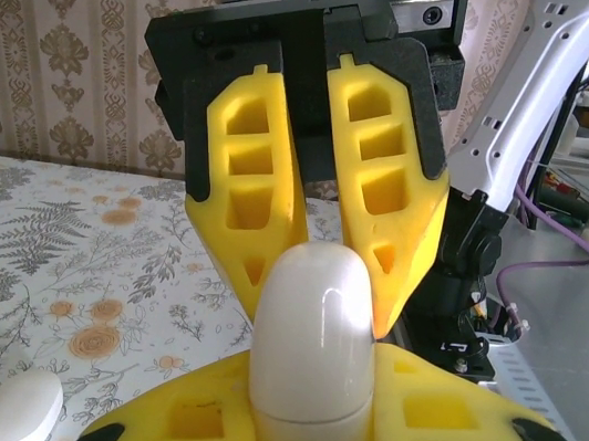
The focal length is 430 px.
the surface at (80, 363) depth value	13.9 inches
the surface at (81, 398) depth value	12.8 inches
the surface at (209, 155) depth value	4.1 inches
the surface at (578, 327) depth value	19.3 inches
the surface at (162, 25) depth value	4.8 inches
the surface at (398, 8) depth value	5.0 inches
